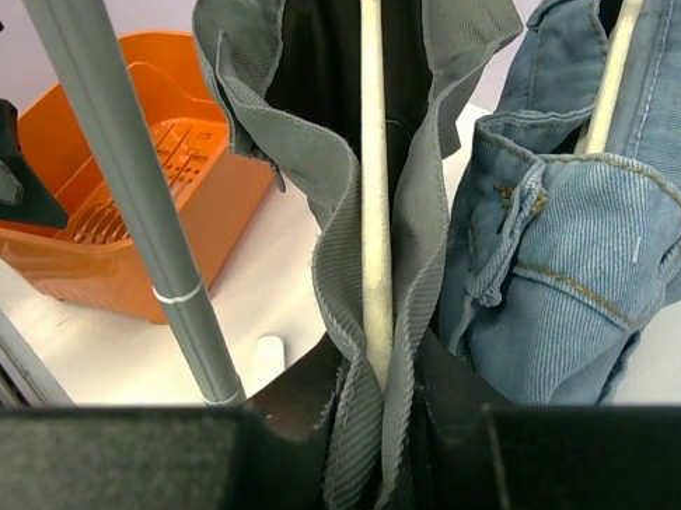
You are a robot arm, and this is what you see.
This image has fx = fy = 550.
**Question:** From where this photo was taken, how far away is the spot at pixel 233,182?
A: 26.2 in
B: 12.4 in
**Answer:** A

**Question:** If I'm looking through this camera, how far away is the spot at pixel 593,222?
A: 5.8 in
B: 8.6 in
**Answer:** A

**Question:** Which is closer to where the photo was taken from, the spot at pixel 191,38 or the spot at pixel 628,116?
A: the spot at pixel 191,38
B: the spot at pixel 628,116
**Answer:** B

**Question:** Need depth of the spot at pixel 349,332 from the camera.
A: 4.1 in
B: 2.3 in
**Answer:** A

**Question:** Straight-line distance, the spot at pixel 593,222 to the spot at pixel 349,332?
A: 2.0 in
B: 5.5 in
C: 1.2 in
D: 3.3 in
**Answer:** D

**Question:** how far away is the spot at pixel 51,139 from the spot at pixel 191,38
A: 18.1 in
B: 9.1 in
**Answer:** B

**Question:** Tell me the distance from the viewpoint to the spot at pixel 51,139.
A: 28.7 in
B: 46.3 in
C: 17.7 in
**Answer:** A

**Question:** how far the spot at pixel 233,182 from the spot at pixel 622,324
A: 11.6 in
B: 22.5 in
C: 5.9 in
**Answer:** B

